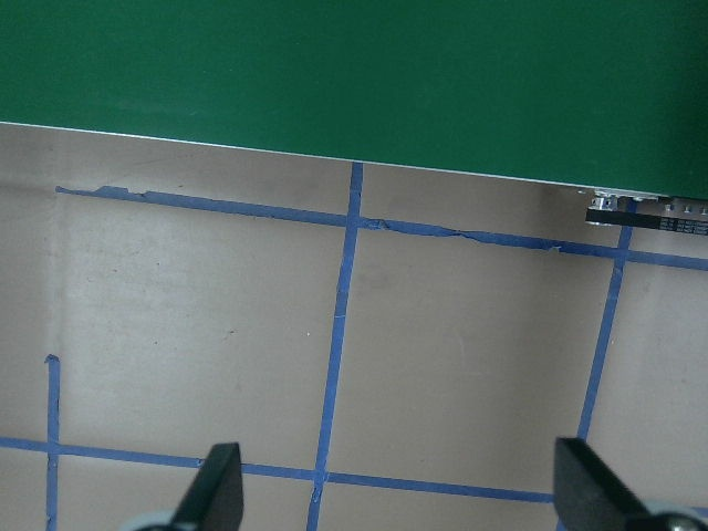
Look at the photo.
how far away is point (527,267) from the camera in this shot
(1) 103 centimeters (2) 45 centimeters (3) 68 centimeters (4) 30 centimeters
2

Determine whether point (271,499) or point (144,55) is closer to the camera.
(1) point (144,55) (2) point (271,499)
1

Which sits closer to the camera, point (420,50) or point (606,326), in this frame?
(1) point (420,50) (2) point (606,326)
1

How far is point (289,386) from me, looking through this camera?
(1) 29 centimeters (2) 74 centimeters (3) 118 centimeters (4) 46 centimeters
4

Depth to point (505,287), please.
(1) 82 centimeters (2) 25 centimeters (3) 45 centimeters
3

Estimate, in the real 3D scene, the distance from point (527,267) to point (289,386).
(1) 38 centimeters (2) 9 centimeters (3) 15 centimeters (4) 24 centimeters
4

